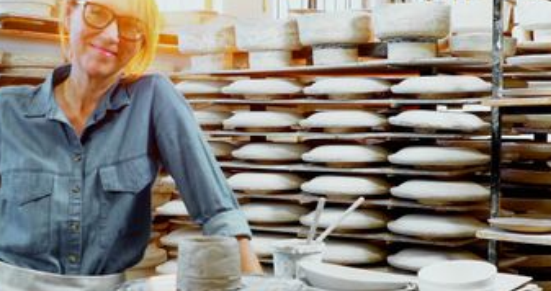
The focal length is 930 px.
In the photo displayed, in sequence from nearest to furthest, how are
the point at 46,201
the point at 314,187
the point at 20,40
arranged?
1. the point at 46,201
2. the point at 314,187
3. the point at 20,40

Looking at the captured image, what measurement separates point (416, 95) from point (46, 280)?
8.53 ft

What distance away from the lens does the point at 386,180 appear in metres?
4.36

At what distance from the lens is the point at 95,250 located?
213 cm

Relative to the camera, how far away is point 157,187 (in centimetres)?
499

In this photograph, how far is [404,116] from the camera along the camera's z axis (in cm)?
411

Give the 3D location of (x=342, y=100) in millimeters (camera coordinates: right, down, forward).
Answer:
(319, -214, 4480)

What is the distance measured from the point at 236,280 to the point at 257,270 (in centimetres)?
41

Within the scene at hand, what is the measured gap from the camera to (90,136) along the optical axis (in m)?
2.16

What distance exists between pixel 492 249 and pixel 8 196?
200cm

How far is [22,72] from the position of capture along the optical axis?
4.96m

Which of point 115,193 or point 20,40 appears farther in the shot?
point 20,40

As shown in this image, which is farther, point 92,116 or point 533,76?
point 533,76

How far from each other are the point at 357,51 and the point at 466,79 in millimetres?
699

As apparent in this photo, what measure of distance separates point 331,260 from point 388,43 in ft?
3.44

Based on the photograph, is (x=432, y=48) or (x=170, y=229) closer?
(x=432, y=48)

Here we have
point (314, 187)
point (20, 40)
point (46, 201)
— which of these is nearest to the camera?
point (46, 201)

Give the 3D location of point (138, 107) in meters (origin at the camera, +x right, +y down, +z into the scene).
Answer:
(-0.32, -0.09, 2.18)

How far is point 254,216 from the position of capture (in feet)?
14.8

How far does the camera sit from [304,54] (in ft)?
16.2

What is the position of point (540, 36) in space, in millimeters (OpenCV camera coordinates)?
(1336, -548, 4817)

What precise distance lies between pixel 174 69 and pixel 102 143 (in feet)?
14.9

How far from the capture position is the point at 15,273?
2.07 meters
